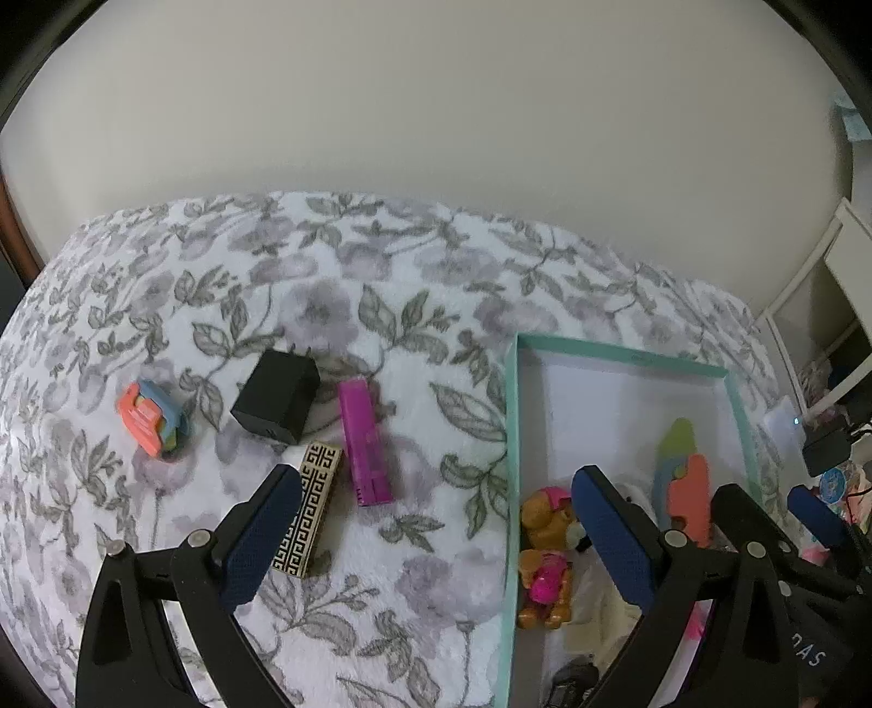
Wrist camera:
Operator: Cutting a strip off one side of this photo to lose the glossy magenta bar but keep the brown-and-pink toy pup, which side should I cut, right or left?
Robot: Left.
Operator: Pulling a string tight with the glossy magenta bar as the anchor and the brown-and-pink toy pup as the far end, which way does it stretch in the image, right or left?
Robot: Right.
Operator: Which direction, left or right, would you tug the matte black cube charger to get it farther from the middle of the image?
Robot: Left.
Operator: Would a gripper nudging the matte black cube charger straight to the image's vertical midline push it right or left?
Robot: Right.
